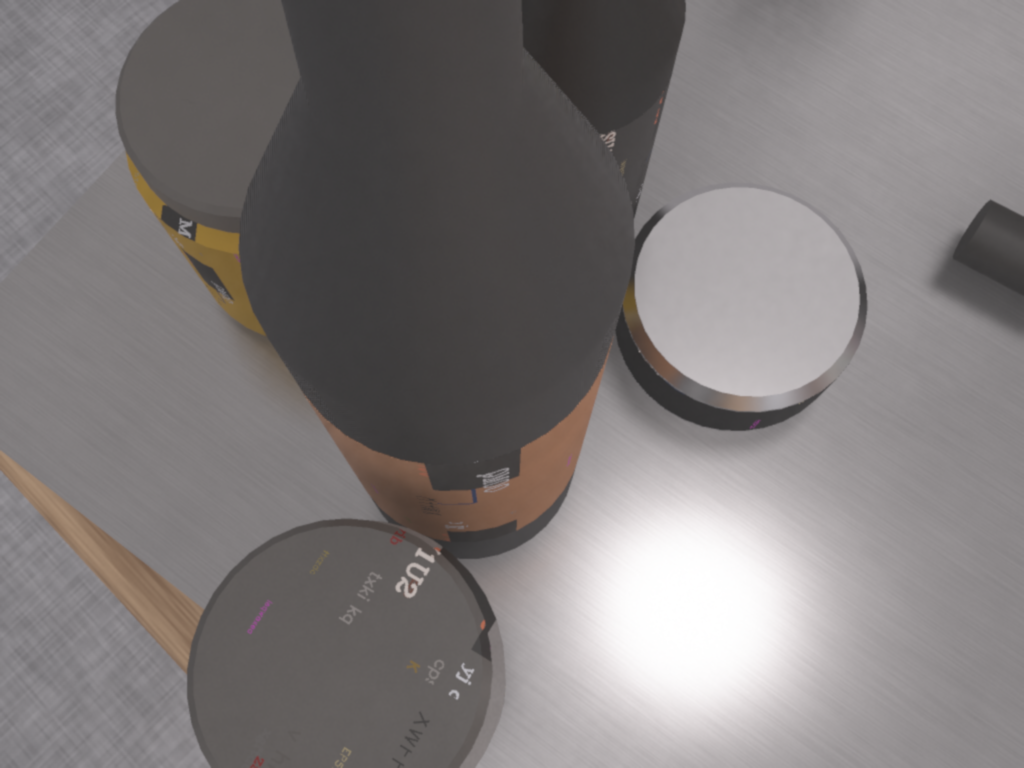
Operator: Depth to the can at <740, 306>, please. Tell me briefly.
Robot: About 36.1 centimeters from the camera.
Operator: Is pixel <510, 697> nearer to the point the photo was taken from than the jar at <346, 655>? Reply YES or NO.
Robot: NO
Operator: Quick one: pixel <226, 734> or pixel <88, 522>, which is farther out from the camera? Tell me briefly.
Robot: I think pixel <88, 522>.
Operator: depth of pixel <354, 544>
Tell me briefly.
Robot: Pixel <354, 544> sits about 23.3 centimeters away.
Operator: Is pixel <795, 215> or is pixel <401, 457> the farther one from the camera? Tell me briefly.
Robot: Pixel <795, 215>, by depth.
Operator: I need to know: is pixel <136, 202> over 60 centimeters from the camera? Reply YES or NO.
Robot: NO
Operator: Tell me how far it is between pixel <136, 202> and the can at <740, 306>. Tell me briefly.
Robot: Approximately 23.2 centimeters.
